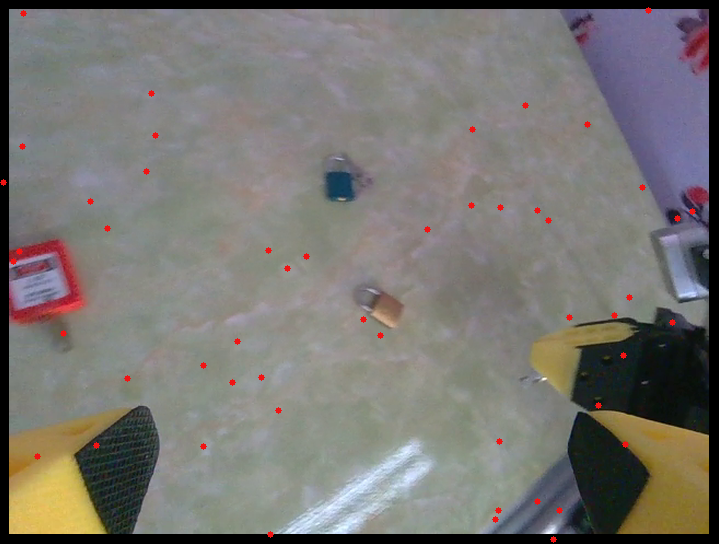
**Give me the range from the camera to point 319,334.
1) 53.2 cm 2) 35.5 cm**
2

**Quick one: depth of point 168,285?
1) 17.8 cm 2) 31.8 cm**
2

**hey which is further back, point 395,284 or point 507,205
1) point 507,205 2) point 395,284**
1

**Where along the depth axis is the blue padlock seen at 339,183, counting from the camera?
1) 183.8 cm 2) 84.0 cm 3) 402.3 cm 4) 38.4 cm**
4

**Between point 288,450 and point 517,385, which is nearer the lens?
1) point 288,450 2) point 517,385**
1

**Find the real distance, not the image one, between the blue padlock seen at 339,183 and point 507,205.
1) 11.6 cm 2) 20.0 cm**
2

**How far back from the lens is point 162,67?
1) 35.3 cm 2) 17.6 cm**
1

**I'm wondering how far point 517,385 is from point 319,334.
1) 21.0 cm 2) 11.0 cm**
1

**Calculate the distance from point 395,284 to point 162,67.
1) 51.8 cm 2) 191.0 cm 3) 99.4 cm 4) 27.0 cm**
4

